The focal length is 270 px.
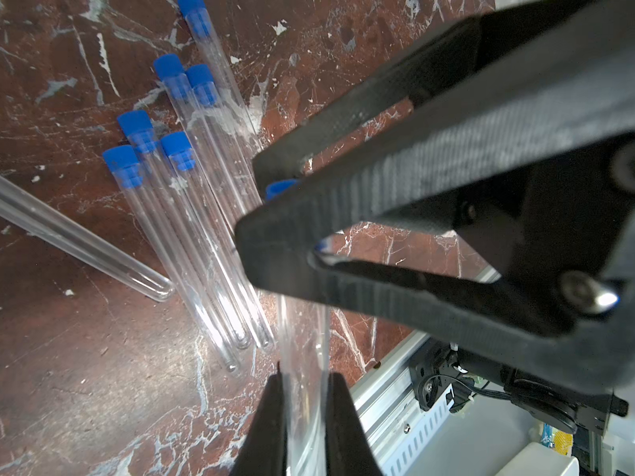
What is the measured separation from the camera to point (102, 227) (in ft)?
0.492

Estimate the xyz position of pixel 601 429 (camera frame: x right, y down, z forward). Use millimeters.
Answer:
(253, 160, 249)

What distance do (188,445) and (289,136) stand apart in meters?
0.208

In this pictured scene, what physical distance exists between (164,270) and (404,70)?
16.7 centimetres

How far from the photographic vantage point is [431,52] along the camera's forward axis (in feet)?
0.260

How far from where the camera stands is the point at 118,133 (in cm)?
15.3

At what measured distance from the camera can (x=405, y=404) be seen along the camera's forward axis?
0.323 meters

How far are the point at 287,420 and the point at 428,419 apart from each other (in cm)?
34.4

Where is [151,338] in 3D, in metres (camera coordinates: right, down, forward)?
(-0.106, 0.060, 0.167)

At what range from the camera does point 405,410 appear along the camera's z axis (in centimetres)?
32.0

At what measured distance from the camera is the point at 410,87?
83 millimetres

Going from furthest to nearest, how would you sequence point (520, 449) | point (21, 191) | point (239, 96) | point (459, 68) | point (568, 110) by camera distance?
point (520, 449) → point (239, 96) → point (21, 191) → point (459, 68) → point (568, 110)

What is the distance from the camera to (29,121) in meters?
0.131

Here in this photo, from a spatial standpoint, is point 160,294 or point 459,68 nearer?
point 459,68

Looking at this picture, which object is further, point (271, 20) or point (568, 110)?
point (271, 20)

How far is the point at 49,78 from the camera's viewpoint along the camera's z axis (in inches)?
5.30

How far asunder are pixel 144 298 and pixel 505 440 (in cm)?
63.3
